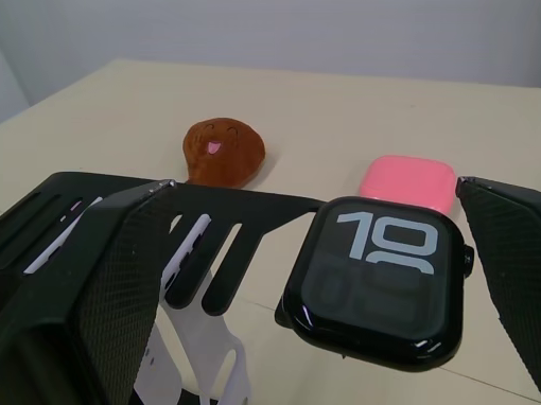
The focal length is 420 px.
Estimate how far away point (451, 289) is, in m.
0.083
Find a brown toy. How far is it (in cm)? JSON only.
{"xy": [224, 151], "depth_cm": 41.0}
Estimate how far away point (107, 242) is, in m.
0.067
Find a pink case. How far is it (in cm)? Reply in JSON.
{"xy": [403, 179], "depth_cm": 36.8}
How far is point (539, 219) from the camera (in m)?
0.072
